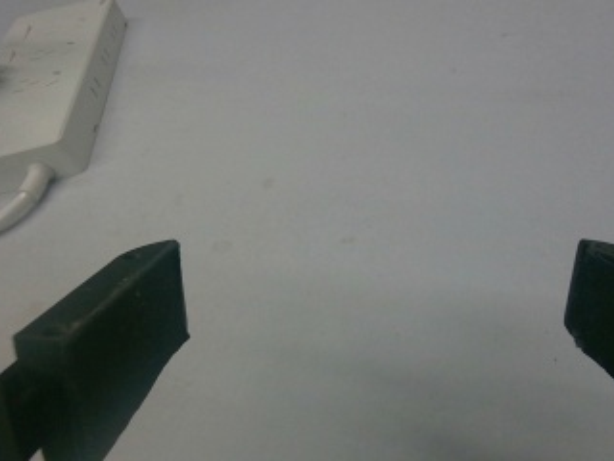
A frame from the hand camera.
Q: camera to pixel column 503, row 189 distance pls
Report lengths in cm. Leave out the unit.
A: 18.2
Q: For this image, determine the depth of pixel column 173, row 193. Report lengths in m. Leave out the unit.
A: 0.229
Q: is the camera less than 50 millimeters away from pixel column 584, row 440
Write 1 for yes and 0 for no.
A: 0
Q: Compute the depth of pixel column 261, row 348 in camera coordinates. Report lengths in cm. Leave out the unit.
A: 15.8
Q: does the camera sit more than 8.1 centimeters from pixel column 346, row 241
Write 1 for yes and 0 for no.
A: 1
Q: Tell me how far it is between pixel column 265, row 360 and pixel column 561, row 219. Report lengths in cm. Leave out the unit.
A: 13.1
